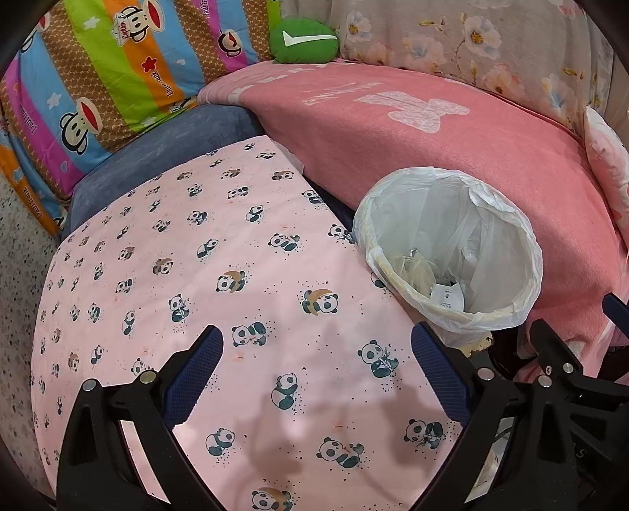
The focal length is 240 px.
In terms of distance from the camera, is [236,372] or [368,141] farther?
[368,141]

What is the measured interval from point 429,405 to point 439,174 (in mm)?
316

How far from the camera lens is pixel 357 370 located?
0.191m

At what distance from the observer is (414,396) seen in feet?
0.553

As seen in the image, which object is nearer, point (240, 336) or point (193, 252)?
point (240, 336)

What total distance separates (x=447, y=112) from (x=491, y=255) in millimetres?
356

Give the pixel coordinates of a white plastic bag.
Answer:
(507, 220)

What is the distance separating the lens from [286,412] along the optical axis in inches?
6.81

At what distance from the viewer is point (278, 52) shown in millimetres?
906

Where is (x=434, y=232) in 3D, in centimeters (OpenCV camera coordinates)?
(21.8, -4.3, 40.7)

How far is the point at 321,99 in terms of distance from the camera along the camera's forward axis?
0.492m

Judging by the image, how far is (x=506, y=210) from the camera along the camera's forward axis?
0.268 meters

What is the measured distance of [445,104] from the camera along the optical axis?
0.469 metres

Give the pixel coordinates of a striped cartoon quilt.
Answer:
(98,79)

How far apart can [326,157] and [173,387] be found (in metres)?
0.566

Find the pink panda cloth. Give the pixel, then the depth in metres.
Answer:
[197,256], 0.287 metres

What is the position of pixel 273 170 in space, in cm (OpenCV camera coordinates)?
(-7.1, -14.4, 39.0)

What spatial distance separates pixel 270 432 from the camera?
16.2 centimetres

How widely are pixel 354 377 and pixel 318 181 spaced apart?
53.8 centimetres

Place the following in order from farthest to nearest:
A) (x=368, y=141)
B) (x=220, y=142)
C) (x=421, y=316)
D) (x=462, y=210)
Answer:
(x=220, y=142), (x=368, y=141), (x=462, y=210), (x=421, y=316)
